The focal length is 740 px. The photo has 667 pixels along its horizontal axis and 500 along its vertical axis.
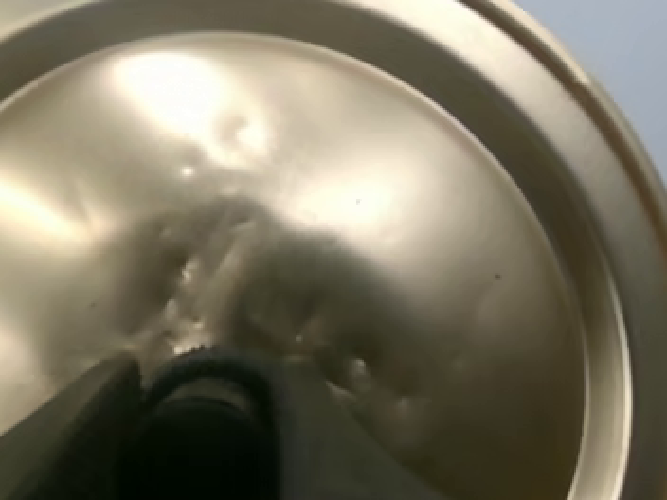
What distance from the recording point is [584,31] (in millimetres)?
424

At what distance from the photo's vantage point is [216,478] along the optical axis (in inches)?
4.51

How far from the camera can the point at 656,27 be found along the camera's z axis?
1.412 feet

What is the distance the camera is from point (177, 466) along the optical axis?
4.52 inches

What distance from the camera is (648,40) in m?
0.430

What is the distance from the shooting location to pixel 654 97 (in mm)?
433

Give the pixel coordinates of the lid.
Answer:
(243, 184)
